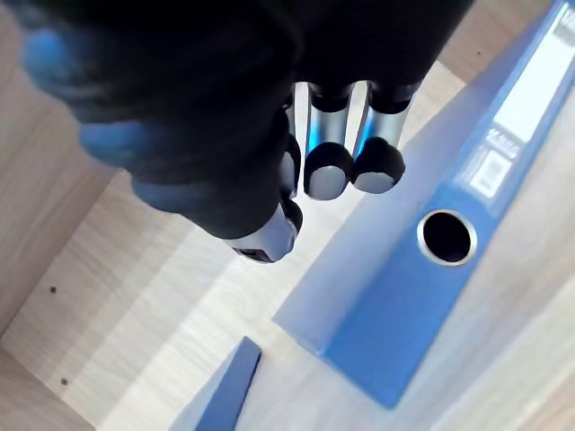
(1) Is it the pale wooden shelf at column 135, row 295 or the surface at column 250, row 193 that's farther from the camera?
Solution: pale wooden shelf at column 135, row 295
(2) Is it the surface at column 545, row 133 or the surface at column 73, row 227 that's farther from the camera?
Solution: surface at column 73, row 227
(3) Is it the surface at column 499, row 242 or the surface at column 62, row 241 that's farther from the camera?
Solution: surface at column 62, row 241
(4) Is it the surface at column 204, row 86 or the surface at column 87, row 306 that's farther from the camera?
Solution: surface at column 87, row 306
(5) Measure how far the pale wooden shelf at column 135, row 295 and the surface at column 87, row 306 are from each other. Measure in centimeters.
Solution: 8.1
